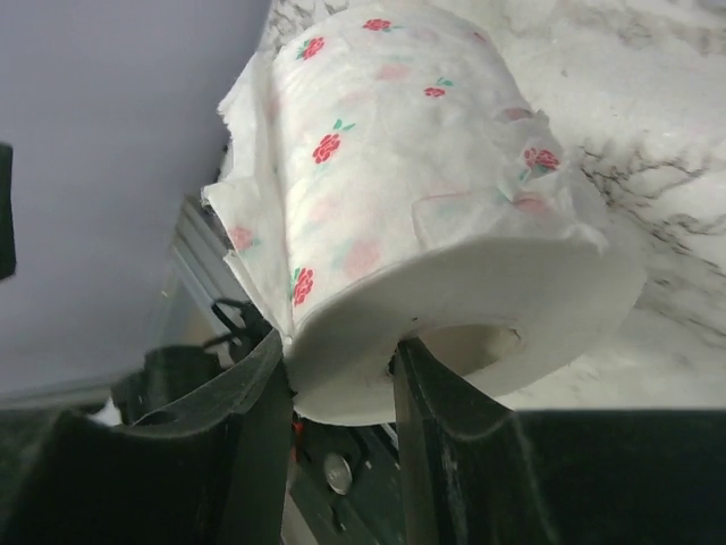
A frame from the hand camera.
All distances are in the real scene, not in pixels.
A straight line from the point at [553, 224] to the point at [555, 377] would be 16.8 centimetres long.
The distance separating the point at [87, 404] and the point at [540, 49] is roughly 59.0 centimetres.
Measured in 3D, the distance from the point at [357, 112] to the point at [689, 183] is 16.9 centimetres.
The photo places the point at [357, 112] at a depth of 12.0 centimetres.
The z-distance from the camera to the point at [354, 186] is 11.1 centimetres.
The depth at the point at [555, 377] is 24.3 centimetres.
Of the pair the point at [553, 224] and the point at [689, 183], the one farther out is the point at [689, 183].
